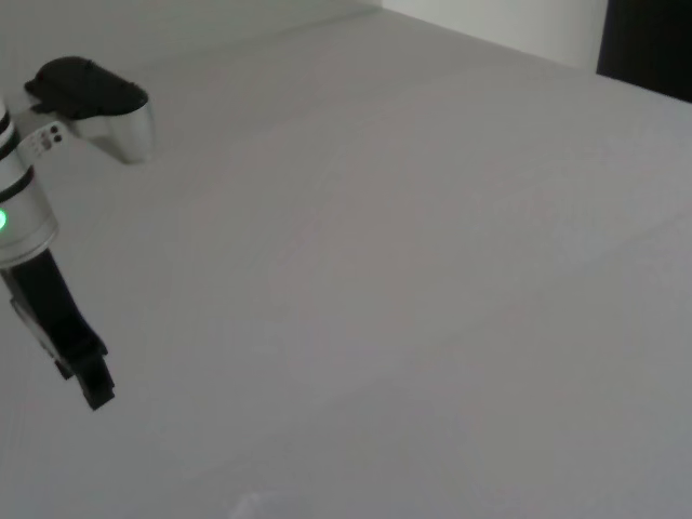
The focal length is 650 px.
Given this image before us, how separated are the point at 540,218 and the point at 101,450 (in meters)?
0.599

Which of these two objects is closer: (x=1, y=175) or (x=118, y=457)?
(x=1, y=175)

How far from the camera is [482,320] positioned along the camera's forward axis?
73.1 centimetres

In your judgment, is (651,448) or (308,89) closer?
(651,448)

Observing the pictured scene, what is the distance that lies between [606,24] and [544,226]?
56.29 inches

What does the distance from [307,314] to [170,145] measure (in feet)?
1.513

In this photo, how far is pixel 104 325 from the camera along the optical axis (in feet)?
2.416

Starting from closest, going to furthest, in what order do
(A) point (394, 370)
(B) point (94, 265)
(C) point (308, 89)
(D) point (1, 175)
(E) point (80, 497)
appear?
(D) point (1, 175) → (E) point (80, 497) → (A) point (394, 370) → (B) point (94, 265) → (C) point (308, 89)

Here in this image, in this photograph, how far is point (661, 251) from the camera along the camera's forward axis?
81.7 cm

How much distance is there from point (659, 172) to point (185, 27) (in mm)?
901

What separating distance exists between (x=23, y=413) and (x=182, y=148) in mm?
519

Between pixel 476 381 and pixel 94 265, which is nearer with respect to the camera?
pixel 476 381

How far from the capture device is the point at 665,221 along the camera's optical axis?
866 mm

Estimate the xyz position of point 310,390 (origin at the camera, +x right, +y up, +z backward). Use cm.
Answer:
(-4.3, -13.0, -65.8)

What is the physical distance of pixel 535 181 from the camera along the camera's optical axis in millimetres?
955

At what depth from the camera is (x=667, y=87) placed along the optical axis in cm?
222.9

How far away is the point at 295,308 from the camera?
2.467 feet

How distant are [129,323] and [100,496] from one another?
0.216 meters

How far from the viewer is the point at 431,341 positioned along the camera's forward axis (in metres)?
0.707

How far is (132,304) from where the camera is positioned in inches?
30.01

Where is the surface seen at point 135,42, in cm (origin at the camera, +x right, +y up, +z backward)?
(-41.2, 41.5, -125.3)

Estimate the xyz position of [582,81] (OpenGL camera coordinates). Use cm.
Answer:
(42.0, 32.9, -121.1)

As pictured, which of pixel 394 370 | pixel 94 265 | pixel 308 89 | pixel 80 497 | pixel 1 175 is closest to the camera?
pixel 1 175
